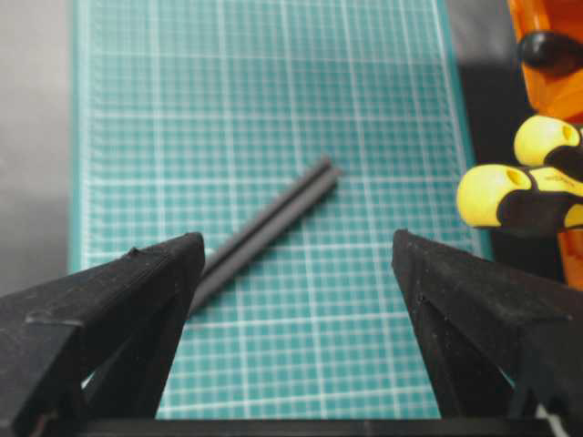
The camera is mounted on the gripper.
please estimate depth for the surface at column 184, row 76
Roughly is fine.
about 43 cm

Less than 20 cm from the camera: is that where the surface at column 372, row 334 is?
no

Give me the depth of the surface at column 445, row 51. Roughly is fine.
about 47 cm

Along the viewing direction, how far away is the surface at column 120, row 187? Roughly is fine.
about 40 cm

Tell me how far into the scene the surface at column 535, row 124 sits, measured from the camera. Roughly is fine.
about 25 cm

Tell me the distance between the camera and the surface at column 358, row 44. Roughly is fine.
about 46 cm

